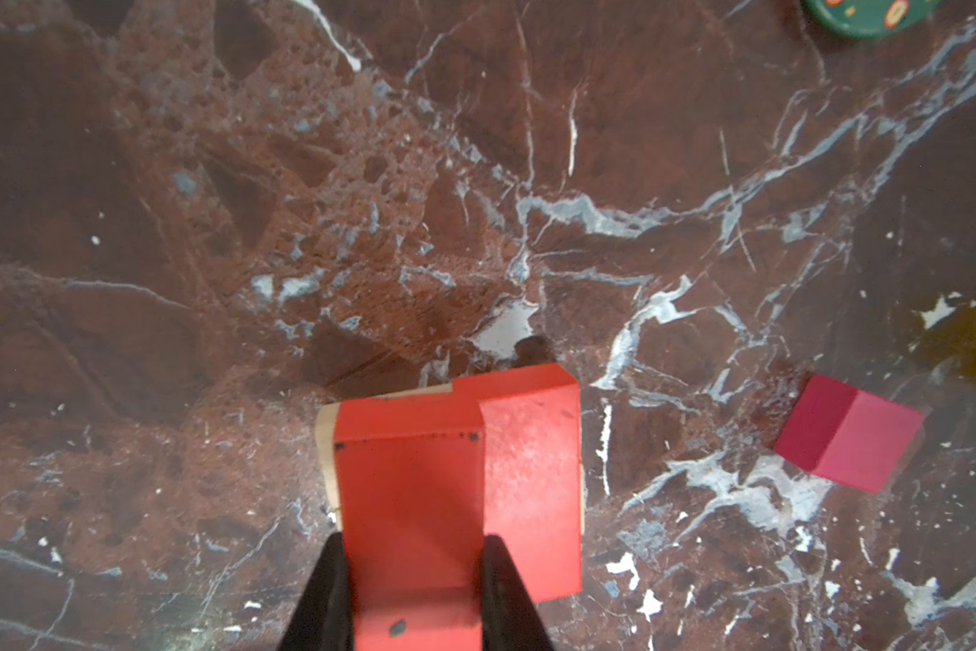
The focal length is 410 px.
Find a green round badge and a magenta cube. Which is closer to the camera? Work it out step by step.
Green round badge: at (865, 2), depth ~ 10.8 cm
Magenta cube: at (845, 437), depth ~ 13.3 cm
Depths: 10.8 < 13.3
Closer: green round badge
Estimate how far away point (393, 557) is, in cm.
8.3
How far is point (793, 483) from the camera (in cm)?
15.5
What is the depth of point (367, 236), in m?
0.114
